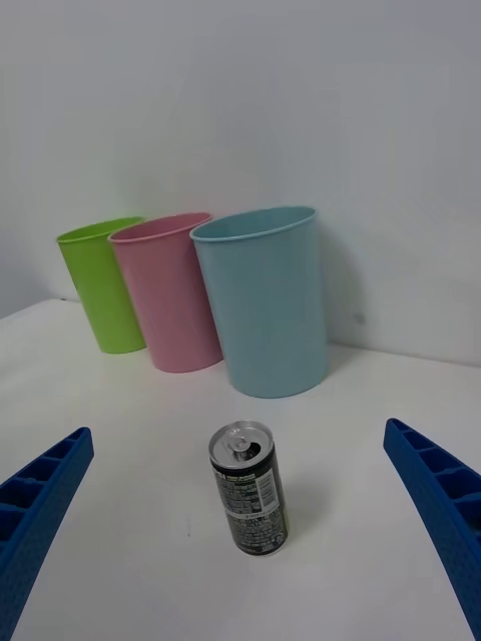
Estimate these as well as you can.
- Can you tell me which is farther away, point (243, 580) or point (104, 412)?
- I'd go with point (104, 412).
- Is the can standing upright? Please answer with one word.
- Yes
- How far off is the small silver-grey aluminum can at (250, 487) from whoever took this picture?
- Roughly 295 millimetres from the viewpoint.
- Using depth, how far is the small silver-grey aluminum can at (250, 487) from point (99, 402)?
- They're about 368 millimetres apart.
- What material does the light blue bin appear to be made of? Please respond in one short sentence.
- The light blue bin appears to be made of plastic.
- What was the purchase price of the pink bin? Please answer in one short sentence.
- The purchase price of the pink bin cannot be determined from the photo.
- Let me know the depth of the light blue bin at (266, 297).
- 463 millimetres from the camera.
